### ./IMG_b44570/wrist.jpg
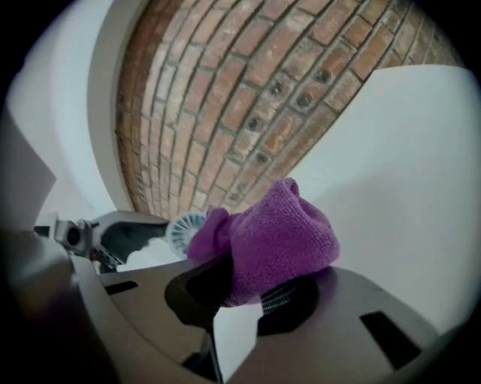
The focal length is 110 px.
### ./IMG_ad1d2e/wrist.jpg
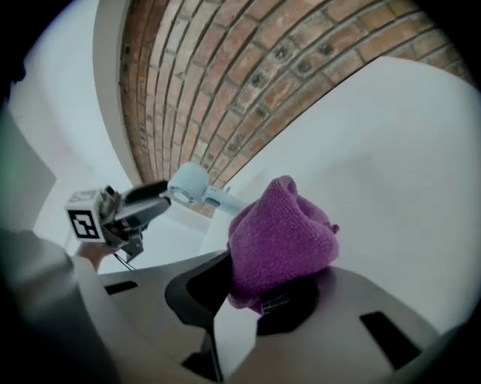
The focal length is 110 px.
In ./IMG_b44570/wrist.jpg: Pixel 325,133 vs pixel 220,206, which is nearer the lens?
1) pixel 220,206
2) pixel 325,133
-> 2
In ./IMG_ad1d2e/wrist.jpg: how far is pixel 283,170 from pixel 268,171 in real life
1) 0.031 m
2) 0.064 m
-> 2
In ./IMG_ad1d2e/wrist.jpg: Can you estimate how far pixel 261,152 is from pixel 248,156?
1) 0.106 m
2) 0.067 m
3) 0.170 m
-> 2
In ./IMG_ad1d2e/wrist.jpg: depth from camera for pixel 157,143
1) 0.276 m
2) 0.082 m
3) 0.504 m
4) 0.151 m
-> 3
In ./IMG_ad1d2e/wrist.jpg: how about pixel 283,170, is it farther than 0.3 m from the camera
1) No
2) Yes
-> 1
